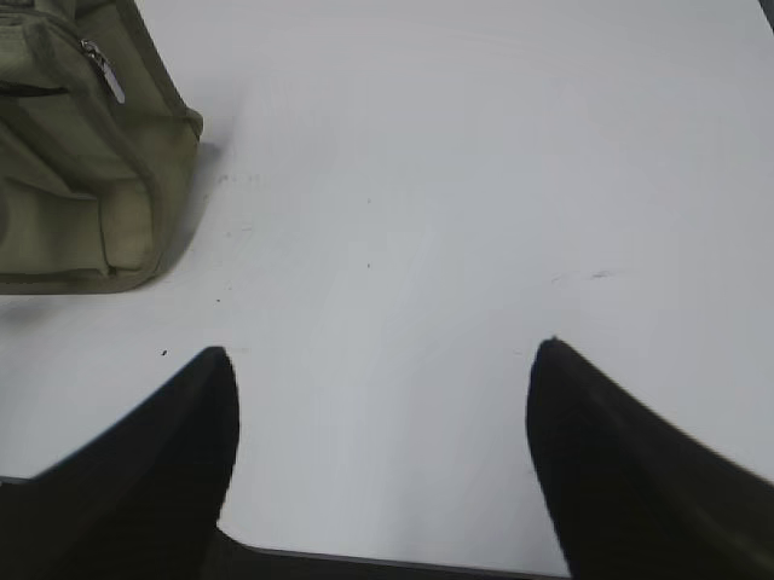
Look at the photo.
Q1. For alignment with the bag @ <85, 169>, is a left correction of the hand required?
Options: Yes | No
A1. Yes

Q2. How far forward of the tool tip is the bag @ <85, 169>, along the tool axis?
Options: 268 mm | 403 mm | 178 mm
A2. 268 mm

